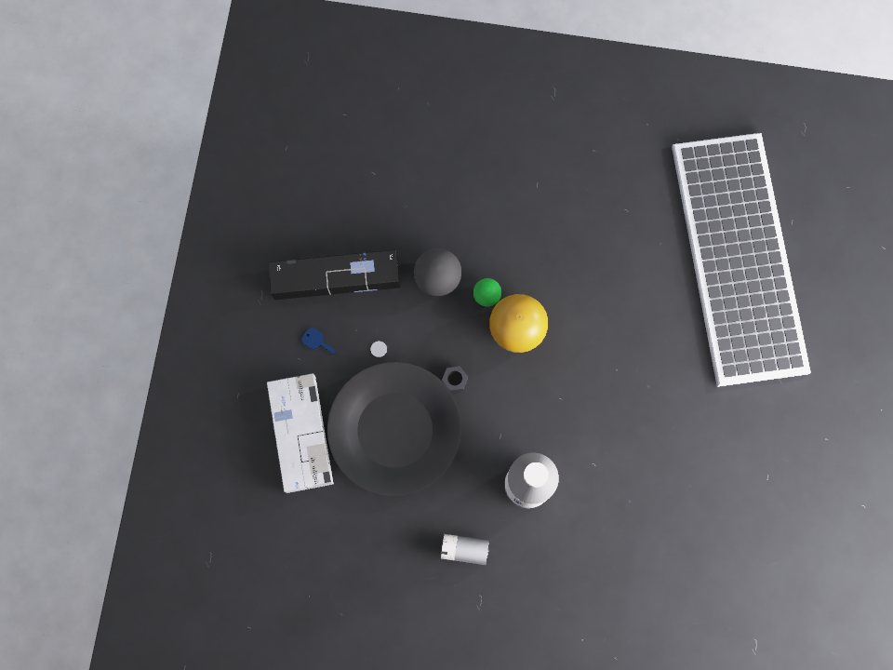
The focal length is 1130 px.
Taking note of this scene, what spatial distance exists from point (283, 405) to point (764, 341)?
67.2 centimetres

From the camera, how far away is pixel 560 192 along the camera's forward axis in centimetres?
164.6

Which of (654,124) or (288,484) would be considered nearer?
(288,484)

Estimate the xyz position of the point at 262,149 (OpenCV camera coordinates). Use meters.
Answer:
(-0.269, -0.272, 1.662)

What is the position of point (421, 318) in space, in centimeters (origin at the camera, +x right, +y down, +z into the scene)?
(-3.5, -2.3, 160.8)

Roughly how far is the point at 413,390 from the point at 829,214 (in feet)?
2.136

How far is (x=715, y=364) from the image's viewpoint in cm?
157.8

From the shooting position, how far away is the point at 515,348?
5.077 feet

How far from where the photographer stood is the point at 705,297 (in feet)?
5.242

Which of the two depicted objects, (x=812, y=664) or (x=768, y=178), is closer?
(x=812, y=664)

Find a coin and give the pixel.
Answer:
(379, 349)

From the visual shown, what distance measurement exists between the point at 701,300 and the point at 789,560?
37.5 cm

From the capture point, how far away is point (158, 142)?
2.330 metres

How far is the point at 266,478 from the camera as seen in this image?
1561 mm

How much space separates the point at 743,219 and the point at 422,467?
1.892 feet

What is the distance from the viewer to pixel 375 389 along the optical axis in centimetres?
157.8

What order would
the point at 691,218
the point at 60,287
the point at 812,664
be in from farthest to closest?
the point at 60,287, the point at 691,218, the point at 812,664

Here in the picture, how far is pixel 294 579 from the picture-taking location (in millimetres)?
1533
